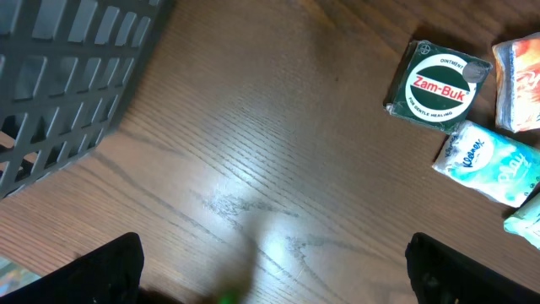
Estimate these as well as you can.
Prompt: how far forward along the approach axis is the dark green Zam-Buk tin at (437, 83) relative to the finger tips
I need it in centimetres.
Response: 15.9cm

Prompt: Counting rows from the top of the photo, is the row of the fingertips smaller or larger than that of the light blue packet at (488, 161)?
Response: larger

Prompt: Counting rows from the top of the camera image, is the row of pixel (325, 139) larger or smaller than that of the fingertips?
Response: smaller

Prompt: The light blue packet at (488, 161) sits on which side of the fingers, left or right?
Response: right

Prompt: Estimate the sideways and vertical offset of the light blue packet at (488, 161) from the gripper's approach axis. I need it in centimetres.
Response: right: 18.6cm; down: 3.7cm

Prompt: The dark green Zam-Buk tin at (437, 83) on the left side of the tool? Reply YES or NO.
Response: NO

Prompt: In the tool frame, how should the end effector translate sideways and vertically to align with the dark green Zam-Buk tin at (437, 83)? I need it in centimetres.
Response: right: 13.9cm; up: 2.4cm

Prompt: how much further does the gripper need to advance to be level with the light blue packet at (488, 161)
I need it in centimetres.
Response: 13.5cm

